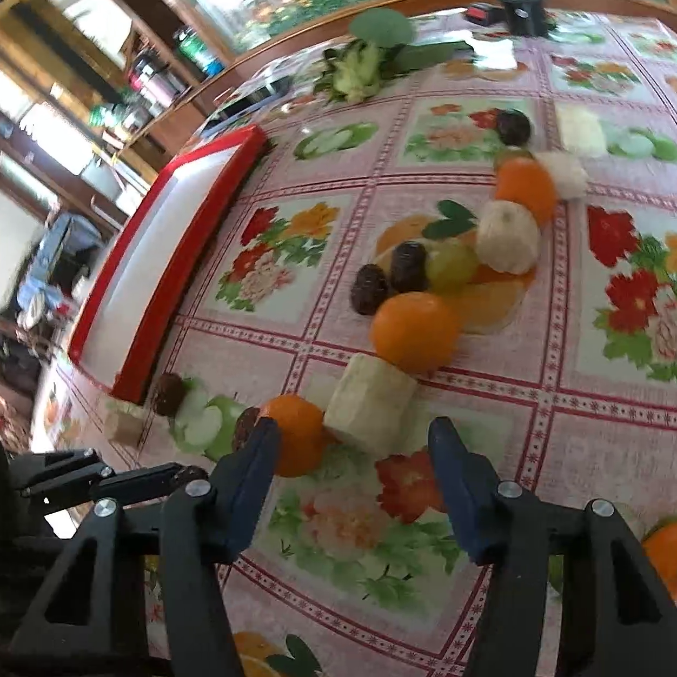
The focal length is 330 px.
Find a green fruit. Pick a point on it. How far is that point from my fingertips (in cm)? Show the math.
Where the fingertips would meet: at (355, 433), depth ≈ 12.9 cm
Green fruit: at (451, 264), depth ≈ 14.3 cm
Ahead = object depth - fingertip depth = 14.3 - 12.9 = 1.4 cm
Right of the fingertips ≈ 4.3 cm
Down from the fingertips ≈ -7.1 cm
Total distance = sqrt(ahead^2 + right^2 + down^2) = sqrt(1.4^2 + 4.3^2 + (-7.1)^2) = 8.4 cm
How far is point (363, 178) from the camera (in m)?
0.215
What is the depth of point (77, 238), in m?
2.824
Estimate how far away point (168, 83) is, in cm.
106.5
